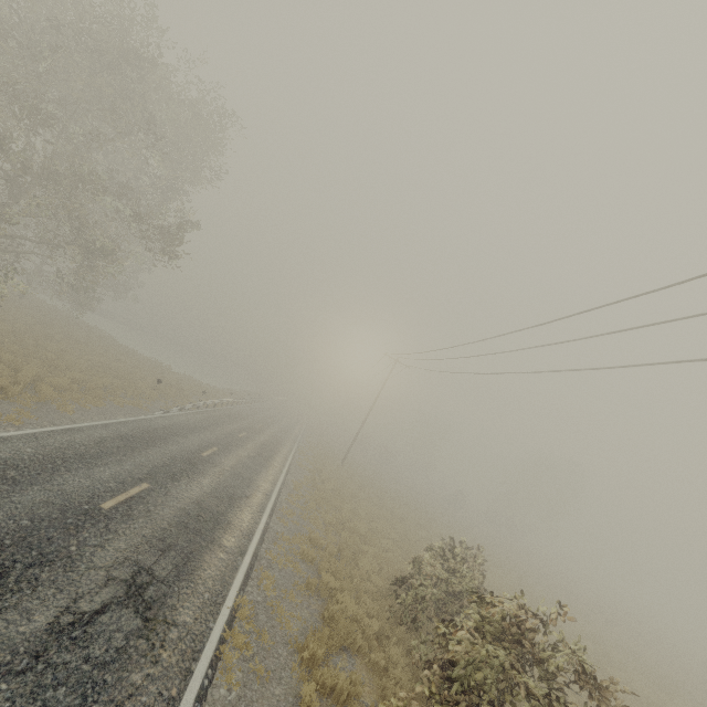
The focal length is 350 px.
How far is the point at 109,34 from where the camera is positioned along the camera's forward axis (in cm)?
1575

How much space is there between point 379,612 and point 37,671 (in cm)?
871

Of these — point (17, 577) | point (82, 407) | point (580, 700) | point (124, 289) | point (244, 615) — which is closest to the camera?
point (17, 577)

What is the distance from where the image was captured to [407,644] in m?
9.48

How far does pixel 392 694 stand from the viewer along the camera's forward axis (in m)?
7.57

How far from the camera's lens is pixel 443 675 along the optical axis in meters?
7.21

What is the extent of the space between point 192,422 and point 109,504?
12.4 meters

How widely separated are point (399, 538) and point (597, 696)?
557 inches

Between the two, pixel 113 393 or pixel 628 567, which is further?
pixel 628 567

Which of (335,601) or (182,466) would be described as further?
(182,466)

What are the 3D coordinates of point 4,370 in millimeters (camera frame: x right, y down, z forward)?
(-13279, 652, 13469)

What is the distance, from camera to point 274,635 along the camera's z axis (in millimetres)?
7648

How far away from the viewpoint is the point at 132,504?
909cm

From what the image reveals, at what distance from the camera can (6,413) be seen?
10.9m

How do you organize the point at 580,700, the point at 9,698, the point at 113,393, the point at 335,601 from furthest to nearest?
the point at 113,393 → the point at 580,700 → the point at 335,601 → the point at 9,698

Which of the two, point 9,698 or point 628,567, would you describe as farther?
point 628,567

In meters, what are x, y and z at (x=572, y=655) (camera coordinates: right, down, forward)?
(4.12, 5.68, 6.65)

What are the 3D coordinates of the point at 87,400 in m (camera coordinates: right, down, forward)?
(-11.73, 2.07, 15.60)
